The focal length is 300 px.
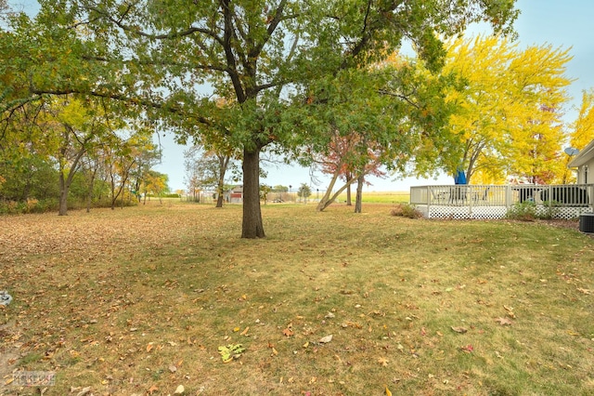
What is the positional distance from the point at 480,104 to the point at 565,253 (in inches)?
539

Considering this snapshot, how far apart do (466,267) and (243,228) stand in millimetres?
6519

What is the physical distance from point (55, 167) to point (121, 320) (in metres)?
24.3

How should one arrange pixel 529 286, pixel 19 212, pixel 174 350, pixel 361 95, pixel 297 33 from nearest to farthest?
1. pixel 174 350
2. pixel 529 286
3. pixel 361 95
4. pixel 297 33
5. pixel 19 212

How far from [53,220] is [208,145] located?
1144cm

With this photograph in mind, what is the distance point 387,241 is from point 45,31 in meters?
10.0

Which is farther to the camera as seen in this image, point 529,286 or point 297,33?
point 297,33

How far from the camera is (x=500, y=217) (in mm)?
14273

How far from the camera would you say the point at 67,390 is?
2979mm

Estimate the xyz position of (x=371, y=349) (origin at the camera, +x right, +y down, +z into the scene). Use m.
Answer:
(0.87, 1.76, 3.51)

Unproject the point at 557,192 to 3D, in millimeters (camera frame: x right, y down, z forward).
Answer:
(11539, -226, 13312)

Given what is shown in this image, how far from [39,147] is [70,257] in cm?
353

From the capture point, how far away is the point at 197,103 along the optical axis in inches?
342

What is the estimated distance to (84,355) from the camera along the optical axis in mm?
3562

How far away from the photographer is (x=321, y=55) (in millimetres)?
8305

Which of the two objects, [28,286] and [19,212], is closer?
[28,286]

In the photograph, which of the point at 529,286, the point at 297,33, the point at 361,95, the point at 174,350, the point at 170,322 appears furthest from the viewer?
the point at 297,33

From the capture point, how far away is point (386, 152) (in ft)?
23.4

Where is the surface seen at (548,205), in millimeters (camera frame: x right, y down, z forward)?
(11023, 346, 13188)

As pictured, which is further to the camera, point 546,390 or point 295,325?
point 295,325

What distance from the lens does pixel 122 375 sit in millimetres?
3199

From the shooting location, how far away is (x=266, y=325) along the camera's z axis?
413cm

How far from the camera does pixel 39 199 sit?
72.1 feet
